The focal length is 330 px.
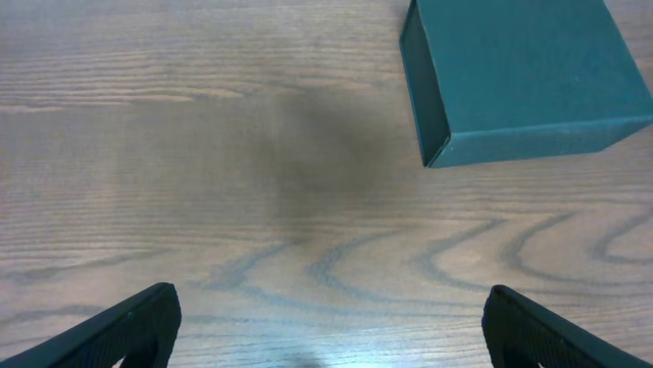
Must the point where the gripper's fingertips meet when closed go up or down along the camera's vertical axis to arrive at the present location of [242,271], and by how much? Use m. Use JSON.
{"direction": "down", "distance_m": 0.056}

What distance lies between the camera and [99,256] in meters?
0.346

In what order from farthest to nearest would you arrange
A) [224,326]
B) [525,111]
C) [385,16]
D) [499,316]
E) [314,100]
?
[385,16] → [314,100] → [224,326] → [525,111] → [499,316]

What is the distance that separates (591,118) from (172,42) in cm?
48.2

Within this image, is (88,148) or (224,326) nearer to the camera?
(224,326)

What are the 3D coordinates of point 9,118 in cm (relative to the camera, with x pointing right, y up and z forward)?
(-38.3, 7.9, 39.3)

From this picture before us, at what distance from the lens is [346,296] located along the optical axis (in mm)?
338

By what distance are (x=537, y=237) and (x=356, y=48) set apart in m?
0.312

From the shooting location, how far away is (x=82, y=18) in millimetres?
439

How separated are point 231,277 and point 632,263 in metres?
0.426

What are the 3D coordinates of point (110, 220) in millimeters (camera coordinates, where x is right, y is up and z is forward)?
(-238, -39, 358)

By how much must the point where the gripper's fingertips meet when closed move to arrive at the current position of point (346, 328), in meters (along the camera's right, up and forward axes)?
(0.018, -0.109, 0.233)

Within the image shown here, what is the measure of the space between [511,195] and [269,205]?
27.2cm

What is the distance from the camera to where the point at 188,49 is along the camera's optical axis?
42.7 cm

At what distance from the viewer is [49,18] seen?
1.439ft

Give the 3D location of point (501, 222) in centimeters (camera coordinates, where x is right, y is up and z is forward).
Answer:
(19.0, -4.2, 36.3)

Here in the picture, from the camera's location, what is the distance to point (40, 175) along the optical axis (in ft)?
1.220

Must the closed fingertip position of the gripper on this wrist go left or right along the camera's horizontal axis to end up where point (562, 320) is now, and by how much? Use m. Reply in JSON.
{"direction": "right", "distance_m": 0.051}

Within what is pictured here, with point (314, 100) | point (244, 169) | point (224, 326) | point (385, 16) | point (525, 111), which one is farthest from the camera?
point (385, 16)

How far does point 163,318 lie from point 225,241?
0.273 metres

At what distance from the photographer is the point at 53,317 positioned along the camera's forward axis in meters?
0.327

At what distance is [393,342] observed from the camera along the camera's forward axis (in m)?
0.325

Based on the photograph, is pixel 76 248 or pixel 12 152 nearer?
pixel 76 248

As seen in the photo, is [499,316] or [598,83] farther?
[598,83]

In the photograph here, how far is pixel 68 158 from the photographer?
1.241ft

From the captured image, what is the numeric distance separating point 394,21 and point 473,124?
0.726 ft

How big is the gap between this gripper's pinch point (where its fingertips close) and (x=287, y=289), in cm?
25.8
